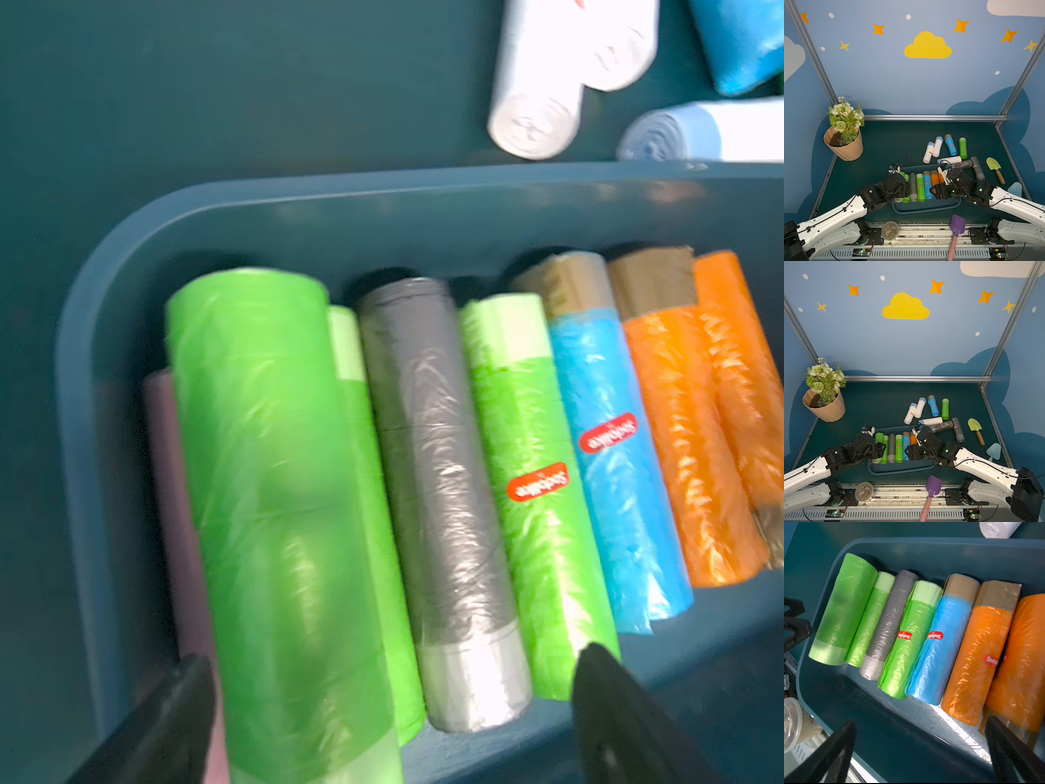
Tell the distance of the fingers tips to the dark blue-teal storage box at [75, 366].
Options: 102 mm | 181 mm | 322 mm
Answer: 102 mm
